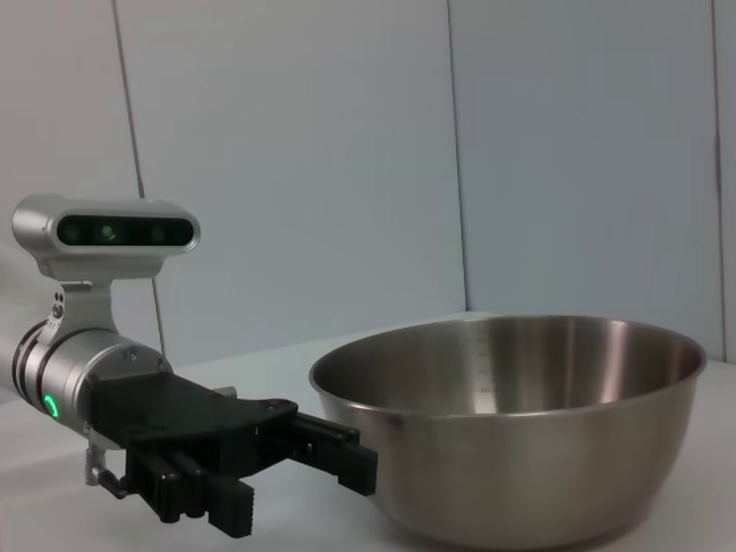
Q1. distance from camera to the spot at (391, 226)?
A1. 39.5 inches.

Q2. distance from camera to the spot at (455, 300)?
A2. 41.6 inches.

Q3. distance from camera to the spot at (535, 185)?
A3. 36.1 inches.

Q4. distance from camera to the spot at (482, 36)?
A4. 37.2 inches.

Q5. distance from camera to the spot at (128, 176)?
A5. 33.8 inches.

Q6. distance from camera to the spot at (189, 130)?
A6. 34.7 inches.

